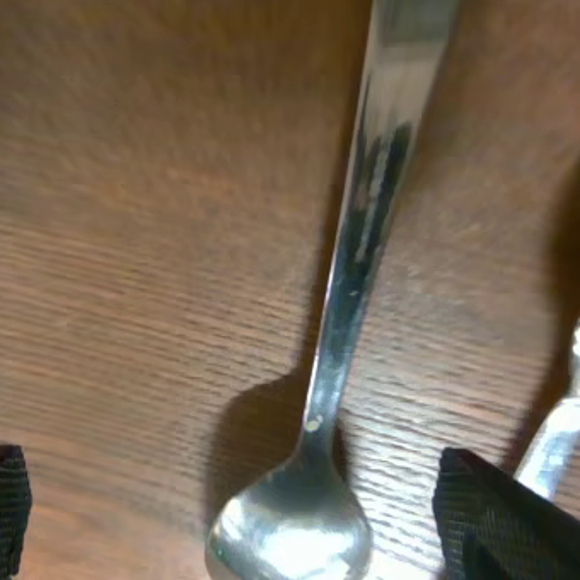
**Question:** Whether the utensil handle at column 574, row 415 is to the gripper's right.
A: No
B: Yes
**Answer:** B

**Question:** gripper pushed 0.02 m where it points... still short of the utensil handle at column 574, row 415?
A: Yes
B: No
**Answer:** A

